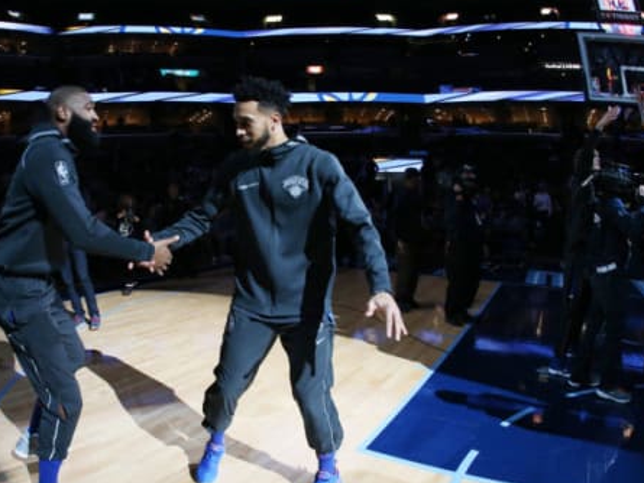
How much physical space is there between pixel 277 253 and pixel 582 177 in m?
2.83

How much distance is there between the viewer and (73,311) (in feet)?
22.8

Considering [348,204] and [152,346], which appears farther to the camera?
[152,346]

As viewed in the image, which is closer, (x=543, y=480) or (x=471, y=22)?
(x=543, y=480)

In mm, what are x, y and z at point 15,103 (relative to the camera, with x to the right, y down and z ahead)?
(-13053, -5892, 25699)

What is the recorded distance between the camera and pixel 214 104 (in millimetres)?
29081

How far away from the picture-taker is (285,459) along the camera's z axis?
360cm

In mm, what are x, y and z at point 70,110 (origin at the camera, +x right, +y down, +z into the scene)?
(-1140, -594, 2757)

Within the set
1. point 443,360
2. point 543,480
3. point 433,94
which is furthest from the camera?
point 433,94

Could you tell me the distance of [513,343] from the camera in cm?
629

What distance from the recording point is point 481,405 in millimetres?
4639

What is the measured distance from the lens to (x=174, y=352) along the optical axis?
5615 mm

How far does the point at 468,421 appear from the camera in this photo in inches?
171

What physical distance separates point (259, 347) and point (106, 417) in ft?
5.83

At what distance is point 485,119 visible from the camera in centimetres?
3320

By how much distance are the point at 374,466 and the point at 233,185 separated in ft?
5.84

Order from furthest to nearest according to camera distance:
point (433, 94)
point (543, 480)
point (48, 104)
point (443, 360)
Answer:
1. point (433, 94)
2. point (443, 360)
3. point (543, 480)
4. point (48, 104)

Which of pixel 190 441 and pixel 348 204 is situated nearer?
pixel 348 204

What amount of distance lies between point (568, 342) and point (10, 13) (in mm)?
25241

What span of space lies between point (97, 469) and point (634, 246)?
12.7 feet

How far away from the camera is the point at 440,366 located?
552cm

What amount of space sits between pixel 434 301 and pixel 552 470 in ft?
14.5

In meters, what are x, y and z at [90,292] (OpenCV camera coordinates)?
(-2.32, 0.52, 6.15)
